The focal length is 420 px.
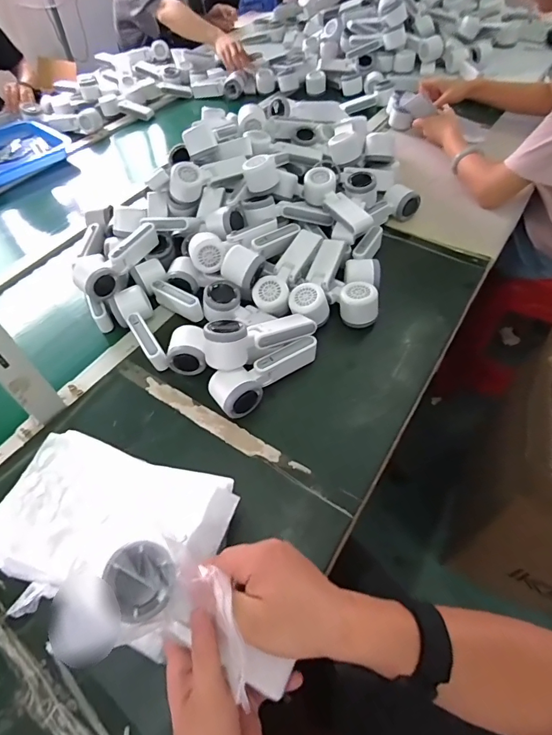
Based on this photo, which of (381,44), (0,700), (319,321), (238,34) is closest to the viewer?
(0,700)

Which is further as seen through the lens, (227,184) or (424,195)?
(424,195)

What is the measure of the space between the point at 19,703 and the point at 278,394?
1.384 feet

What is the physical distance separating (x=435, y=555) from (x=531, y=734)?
0.873 m

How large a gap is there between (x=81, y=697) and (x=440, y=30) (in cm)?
166.3

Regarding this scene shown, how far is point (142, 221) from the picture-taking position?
74.8cm

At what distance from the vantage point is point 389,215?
838 mm

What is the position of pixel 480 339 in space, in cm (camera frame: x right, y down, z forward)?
(61.1, -8.8, 128.9)

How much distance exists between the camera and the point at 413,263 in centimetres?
82.1

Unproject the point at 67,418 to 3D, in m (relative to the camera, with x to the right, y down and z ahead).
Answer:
(-0.285, 0.069, 0.576)

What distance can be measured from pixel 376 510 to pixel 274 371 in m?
0.912

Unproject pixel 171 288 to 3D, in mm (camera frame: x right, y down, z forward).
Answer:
(-173, -132, 686)

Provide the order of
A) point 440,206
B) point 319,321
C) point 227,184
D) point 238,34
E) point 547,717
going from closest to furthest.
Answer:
point 547,717
point 319,321
point 227,184
point 440,206
point 238,34

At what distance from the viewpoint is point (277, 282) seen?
2.193ft

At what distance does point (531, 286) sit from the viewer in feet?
3.564

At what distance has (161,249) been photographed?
75.6cm

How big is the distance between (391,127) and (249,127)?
454mm

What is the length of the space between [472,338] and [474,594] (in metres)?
0.680

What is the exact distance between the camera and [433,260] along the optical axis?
79.8cm

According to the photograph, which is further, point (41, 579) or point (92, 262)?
point (92, 262)

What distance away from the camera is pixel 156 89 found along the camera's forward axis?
50.19 inches

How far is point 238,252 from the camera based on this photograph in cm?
65.0

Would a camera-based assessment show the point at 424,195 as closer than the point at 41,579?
No
